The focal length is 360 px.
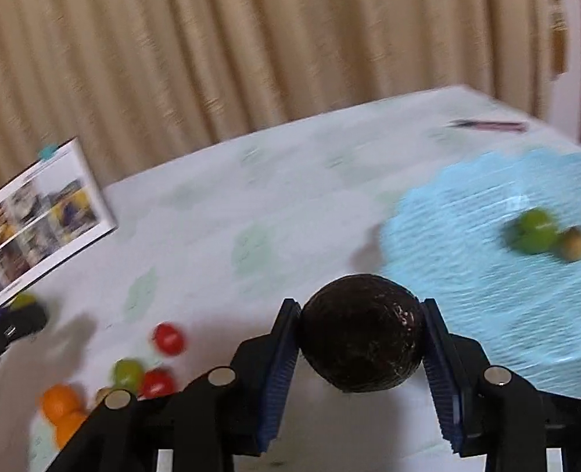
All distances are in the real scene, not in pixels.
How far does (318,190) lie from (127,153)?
74.4 cm

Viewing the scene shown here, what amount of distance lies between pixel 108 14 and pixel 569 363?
1.017 meters

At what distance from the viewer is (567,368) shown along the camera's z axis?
146 millimetres

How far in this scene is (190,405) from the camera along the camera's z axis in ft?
0.237

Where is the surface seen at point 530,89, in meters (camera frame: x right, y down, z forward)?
(0.732, -0.462, 0.858)

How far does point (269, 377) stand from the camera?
3.32 inches

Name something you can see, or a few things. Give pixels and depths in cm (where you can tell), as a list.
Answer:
- pale blue lace-edged plastic basket [483, 211]
- small green tomato [533, 232]: 20.3 cm
- tabletop [302, 188]: 39.6 cm
- small brownish fruit [574, 243]: 18.9 cm

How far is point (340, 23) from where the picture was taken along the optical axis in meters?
0.812

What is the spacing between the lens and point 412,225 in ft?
0.739

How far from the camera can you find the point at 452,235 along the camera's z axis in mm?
239

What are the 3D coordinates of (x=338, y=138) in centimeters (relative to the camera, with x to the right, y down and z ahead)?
(6.4, -13.3, 47.5)

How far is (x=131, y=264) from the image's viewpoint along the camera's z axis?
1.256 ft

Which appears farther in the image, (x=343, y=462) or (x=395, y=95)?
(x=395, y=95)

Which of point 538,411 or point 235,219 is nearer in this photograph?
point 538,411

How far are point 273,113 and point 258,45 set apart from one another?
169mm

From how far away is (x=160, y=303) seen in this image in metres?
0.315

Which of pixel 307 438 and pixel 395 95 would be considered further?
pixel 395 95

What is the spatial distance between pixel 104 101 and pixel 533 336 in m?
1.006
